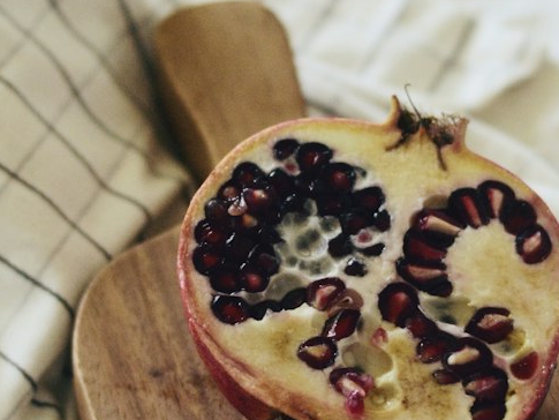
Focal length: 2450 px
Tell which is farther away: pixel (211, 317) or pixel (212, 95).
pixel (212, 95)
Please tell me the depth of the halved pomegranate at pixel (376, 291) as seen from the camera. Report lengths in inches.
23.2
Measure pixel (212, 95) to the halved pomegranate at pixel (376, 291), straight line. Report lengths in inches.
5.0
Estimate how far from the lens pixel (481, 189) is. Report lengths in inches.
23.6
